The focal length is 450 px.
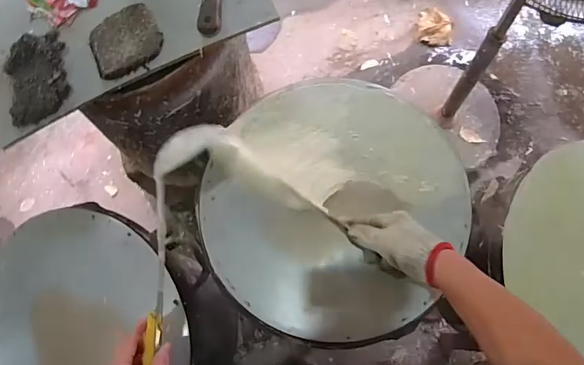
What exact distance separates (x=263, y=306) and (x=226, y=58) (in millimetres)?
405

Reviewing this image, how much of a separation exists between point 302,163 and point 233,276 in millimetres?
189

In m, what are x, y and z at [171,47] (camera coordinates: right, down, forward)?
(-0.180, -0.193, 0.622)

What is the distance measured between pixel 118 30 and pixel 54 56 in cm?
11.0

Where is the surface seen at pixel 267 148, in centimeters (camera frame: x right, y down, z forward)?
(-3.6, -4.9, 66.0)

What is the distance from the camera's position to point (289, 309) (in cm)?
59.8

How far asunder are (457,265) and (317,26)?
1400mm

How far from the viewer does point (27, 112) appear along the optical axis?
0.58 meters

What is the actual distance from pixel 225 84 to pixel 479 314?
0.57m

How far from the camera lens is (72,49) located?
619 millimetres

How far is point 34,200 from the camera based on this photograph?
5.059 ft

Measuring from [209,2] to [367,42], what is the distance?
1148mm

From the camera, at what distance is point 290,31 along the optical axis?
65.41 inches

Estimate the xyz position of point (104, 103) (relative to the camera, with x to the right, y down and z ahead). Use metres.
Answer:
(-0.290, -0.114, 0.641)

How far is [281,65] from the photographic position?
5.293 ft

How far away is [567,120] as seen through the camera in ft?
5.14

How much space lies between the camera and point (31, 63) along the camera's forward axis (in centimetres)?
60.6

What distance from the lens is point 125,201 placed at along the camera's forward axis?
1516 mm
